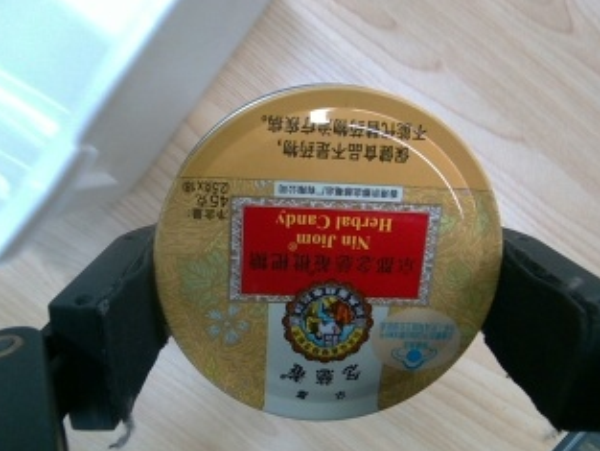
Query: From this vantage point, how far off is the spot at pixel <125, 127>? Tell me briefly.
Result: Around 172 mm.
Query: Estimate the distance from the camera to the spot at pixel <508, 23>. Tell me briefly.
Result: About 234 mm from the camera.
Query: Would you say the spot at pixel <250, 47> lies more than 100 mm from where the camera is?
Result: Yep.
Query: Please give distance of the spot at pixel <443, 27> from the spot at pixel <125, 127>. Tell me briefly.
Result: About 177 mm.
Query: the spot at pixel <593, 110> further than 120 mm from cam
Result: Yep.
